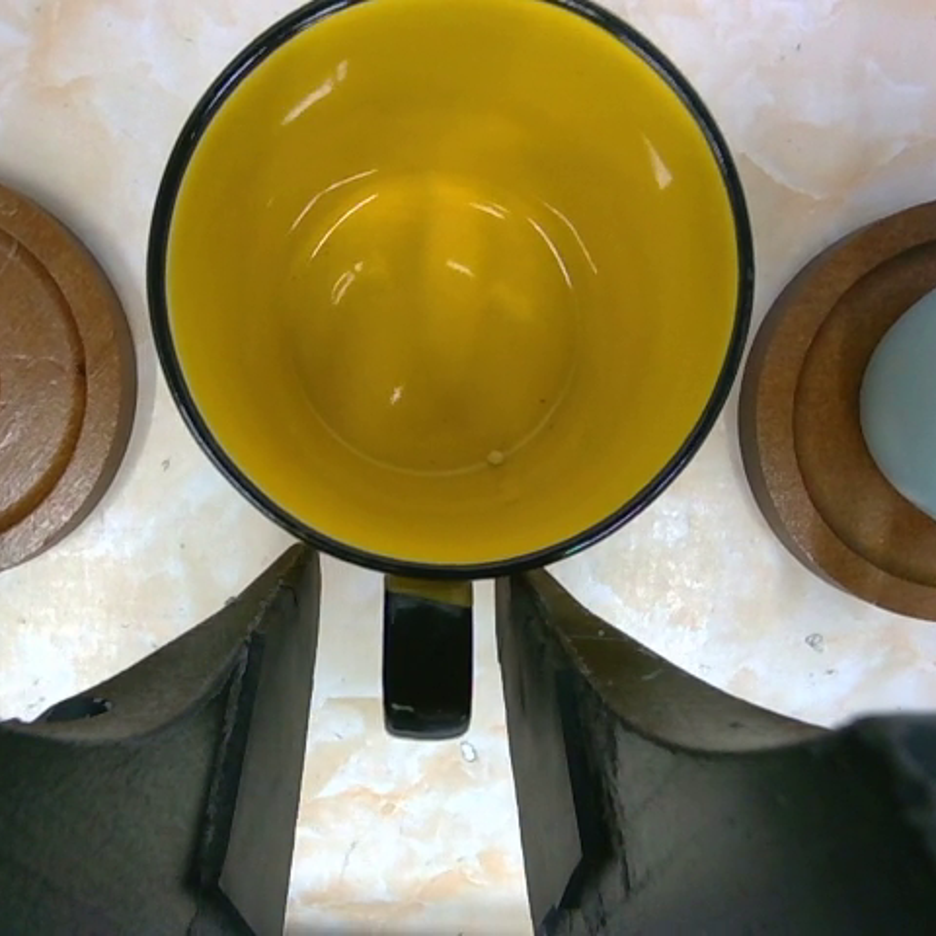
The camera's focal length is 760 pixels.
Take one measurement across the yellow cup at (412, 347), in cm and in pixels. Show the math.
Actual size ≈ 9.1 cm
Edge pixels: (225, 472), (722, 142)
Size in pixels = √((722 − 225)² + (472 − 142)²) = 597 px
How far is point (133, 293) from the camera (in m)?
0.202
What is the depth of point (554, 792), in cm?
9.1
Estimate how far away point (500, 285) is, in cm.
17.7
